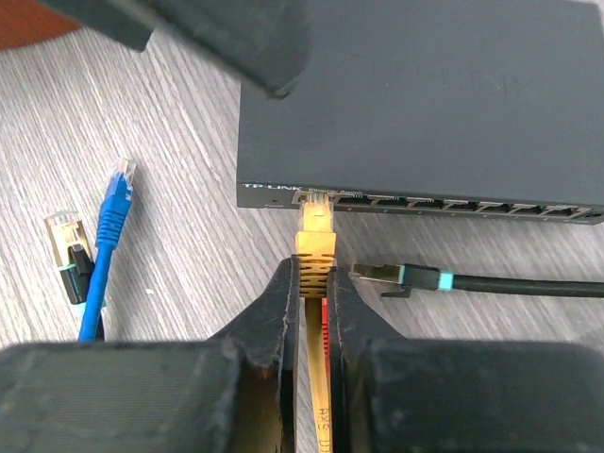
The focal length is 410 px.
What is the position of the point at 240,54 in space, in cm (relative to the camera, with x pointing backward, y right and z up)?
(-6.5, -1.0, 2.7)

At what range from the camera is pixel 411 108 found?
0.481 feet

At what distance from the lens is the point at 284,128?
0.14 metres

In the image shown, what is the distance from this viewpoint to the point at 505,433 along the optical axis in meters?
0.03

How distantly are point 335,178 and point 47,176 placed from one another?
15.5cm

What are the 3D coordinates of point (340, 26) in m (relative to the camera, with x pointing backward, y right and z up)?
(-0.153, 0.015, 0.075)

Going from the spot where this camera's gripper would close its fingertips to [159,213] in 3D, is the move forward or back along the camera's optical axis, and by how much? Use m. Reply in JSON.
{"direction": "forward", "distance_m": 0.051}

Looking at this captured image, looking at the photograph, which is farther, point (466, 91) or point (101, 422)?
point (466, 91)

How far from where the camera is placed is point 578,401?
3.0 cm

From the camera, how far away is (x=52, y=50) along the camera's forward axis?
22.1 cm

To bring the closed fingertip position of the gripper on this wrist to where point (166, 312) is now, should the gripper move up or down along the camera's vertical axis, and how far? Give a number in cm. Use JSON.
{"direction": "down", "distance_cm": 2.3}

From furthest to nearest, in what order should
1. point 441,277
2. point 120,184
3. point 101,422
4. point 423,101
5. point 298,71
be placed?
point 120,184 > point 441,277 > point 423,101 > point 298,71 > point 101,422

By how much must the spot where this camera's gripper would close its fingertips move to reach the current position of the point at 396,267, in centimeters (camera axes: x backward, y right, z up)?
(-2.6, 3.6, -0.1)

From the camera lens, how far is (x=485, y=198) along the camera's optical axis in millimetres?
142

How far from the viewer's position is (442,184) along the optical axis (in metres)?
0.14

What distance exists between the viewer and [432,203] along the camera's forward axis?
150mm

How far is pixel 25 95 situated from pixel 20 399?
0.773 feet

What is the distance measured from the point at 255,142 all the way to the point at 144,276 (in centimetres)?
9.7

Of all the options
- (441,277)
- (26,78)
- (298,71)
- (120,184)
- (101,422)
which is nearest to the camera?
(101,422)

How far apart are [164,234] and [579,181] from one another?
0.18 m

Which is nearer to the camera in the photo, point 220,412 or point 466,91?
point 220,412

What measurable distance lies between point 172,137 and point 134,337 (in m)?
0.10

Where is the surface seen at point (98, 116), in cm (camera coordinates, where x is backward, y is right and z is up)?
(-21.2, -10.3, 5.6)

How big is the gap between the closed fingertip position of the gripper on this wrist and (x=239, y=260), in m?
0.06

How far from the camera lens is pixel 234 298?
191mm

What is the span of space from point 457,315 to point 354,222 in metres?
0.06

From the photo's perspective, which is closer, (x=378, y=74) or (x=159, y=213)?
(x=378, y=74)
